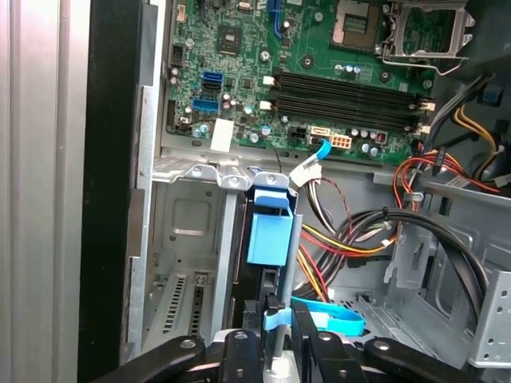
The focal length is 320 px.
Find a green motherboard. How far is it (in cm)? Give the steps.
Pixel: (323, 40)
Edge pixels: (172, 58), (430, 88)
Size in pixels = sqrt((430 - 172)**2 + (88 - 58)**2) = 260 px
Actual size ~ 24.3 cm
Depth = focal length * actual size / size in pixels = 320 * 24.3 / 260 = 29.9 cm
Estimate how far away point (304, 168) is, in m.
0.26
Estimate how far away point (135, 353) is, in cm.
15.5
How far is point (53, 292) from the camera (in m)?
0.32
